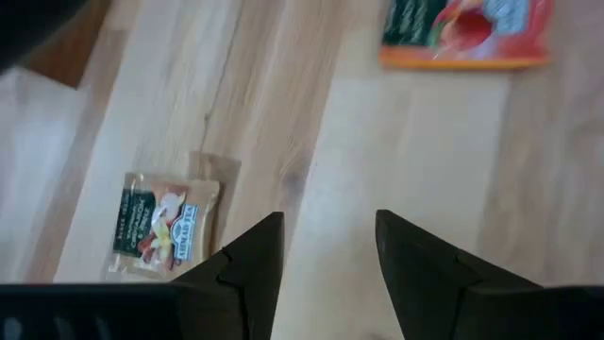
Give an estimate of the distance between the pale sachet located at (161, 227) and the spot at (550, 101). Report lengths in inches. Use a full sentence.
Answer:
The pale sachet located at (161, 227) and the spot at (550, 101) are 8.6 inches apart.
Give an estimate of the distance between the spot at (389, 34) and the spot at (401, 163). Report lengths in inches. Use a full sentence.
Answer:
The spot at (389, 34) and the spot at (401, 163) are 2.8 inches apart.
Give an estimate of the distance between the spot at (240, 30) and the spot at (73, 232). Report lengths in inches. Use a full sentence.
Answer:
The spot at (240, 30) and the spot at (73, 232) are 7.5 inches apart.
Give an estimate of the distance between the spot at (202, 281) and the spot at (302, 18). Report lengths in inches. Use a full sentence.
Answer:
The spot at (202, 281) and the spot at (302, 18) are 6.8 inches apart.
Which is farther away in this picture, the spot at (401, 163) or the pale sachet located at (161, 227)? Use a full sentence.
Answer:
Of the spot at (401, 163) and the pale sachet located at (161, 227), the one sitting further away is the pale sachet located at (161, 227).
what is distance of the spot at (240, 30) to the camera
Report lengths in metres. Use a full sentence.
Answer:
From where the picture was taken, the spot at (240, 30) is about 0.202 metres away.
